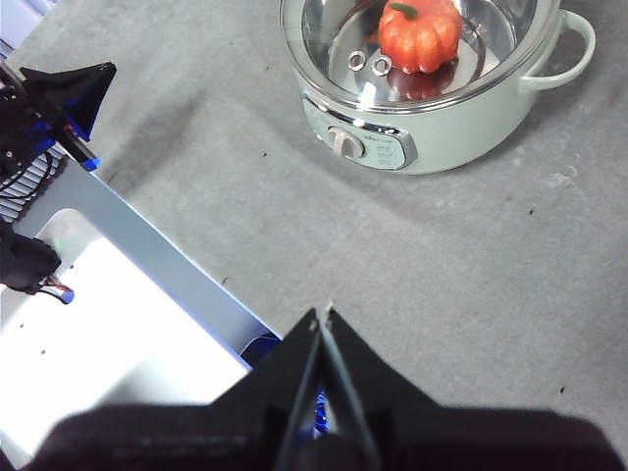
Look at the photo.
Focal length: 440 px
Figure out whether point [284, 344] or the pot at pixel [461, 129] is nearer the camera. Point [284, 344] is nearer.
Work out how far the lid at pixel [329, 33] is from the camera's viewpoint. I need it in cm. About 48.5 cm from the camera.
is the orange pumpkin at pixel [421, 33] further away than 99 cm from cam no
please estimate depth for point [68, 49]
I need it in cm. Around 67.7 cm.
